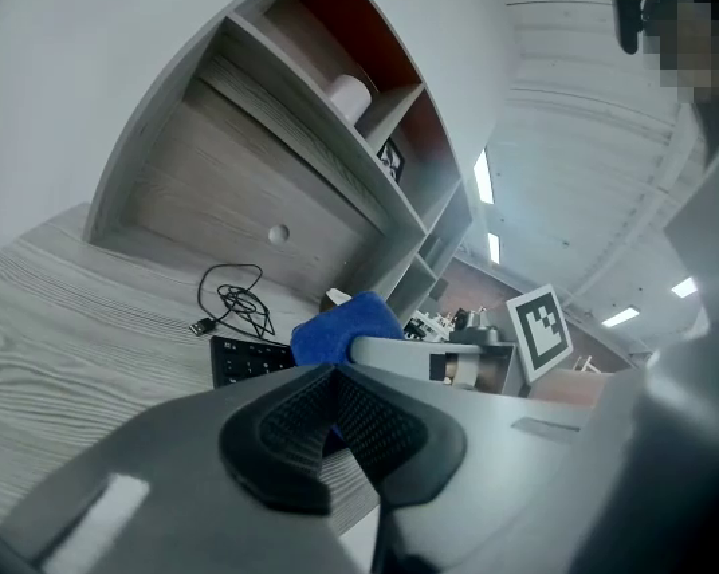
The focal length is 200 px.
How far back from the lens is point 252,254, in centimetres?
41.2 cm
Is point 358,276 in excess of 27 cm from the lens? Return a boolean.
true
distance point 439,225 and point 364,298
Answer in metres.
0.745 m
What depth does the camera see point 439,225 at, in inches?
32.3 in
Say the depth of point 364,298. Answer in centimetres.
21.1 cm
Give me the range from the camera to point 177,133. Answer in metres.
0.197 m
